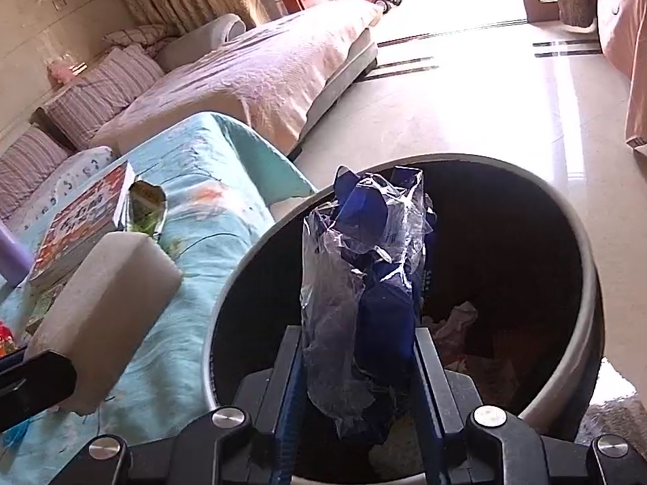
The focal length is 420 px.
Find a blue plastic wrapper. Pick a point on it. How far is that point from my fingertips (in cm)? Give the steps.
Where the fingertips would meet: pixel (355, 346), depth ~ 12.9 cm
Blue plastic wrapper: pixel (365, 240), depth ~ 12.4 cm
Forward = object depth - fingertip depth = 12.4 - 12.9 = -0.5 cm
Right of the fingertips ~ 0.3 cm
Down from the fingertips ~ -3.4 cm
Straight-line distance = sqrt(forward**2 + right**2 + down**2) = sqrt((-0.5)**2 + 0.3**2 + (-3.4)**2) = 3.4 cm
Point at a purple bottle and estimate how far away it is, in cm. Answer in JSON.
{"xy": [6, 250], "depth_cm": 48.3}
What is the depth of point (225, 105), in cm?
128.0
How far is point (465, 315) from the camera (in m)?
0.30
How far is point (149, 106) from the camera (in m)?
1.68
